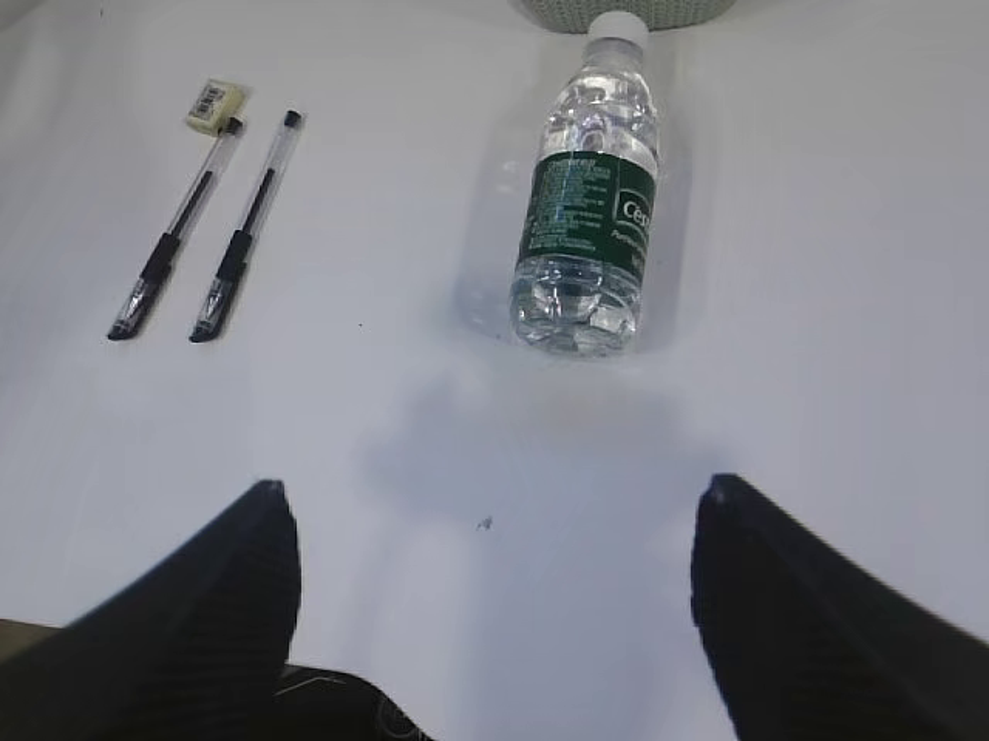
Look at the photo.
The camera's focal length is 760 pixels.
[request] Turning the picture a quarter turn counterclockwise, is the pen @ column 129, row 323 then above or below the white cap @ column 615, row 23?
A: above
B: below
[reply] B
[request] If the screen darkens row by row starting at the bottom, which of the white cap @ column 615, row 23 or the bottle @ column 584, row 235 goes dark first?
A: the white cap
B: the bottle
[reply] B
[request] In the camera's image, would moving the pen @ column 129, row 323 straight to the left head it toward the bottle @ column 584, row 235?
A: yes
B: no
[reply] B
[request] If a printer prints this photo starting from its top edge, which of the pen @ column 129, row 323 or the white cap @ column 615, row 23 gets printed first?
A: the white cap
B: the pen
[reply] A
